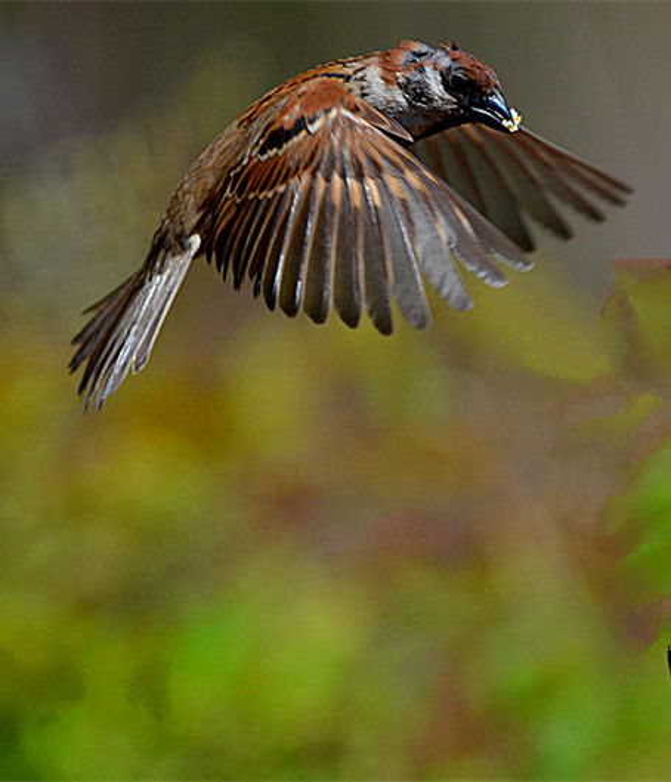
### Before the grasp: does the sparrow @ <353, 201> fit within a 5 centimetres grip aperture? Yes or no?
no

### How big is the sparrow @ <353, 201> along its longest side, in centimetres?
13.0 centimetres

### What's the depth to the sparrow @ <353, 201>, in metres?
0.353 metres

